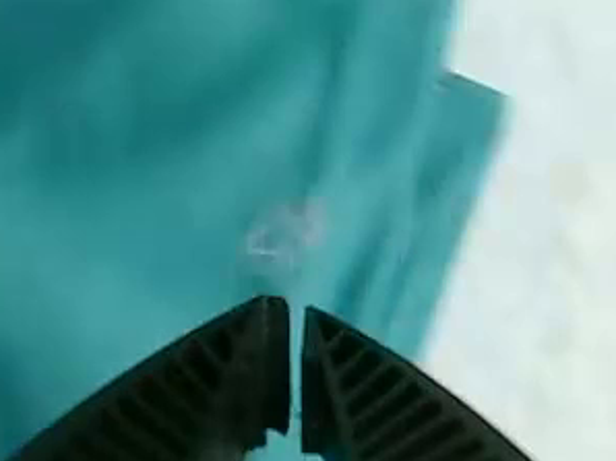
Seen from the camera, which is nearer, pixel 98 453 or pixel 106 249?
pixel 98 453

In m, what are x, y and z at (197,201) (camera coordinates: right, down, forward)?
(-0.023, -0.006, 0.196)

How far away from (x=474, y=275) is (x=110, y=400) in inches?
4.42

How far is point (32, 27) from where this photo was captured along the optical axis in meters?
0.196

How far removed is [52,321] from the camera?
194mm

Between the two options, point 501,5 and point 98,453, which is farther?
point 501,5

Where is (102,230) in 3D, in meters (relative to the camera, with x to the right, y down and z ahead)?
(-0.043, 0.000, 0.195)

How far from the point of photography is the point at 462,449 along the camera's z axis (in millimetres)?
100

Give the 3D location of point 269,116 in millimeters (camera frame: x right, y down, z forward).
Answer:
(-8, -24, 197)

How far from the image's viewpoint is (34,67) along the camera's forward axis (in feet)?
0.644

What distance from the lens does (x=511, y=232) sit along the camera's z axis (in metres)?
0.205

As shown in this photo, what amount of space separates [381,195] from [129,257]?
0.179ft

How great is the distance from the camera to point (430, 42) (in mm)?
198

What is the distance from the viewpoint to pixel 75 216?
0.640 ft

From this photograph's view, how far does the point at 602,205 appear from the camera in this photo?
0.204m

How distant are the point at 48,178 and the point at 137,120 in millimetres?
22

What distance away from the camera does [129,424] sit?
10.6cm

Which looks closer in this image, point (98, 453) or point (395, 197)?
point (98, 453)

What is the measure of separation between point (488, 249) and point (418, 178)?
0.022 meters

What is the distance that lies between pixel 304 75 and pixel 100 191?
0.049 metres

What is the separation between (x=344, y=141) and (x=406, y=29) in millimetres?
27
